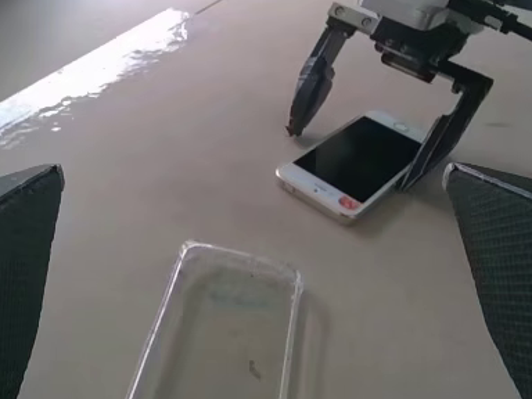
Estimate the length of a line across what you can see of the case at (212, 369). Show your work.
Real span ≈ 5.6 cm
Edges: (139, 360), (290, 380)
Span in the image = √((290 − 139)² + (380 − 360)²) = 152 px
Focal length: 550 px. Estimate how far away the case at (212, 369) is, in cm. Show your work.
Depth = focal length × real span ÷ span in the image = 550 × 5.6 ÷ 152 = 20.3 cm
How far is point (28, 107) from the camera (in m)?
0.329
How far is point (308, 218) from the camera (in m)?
0.276
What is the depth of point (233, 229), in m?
0.260
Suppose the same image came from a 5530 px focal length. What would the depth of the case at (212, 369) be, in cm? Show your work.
Depth = focal length × real span ÷ span in the image = 5530 × 5.6 ÷ 152 = 203.7 cm
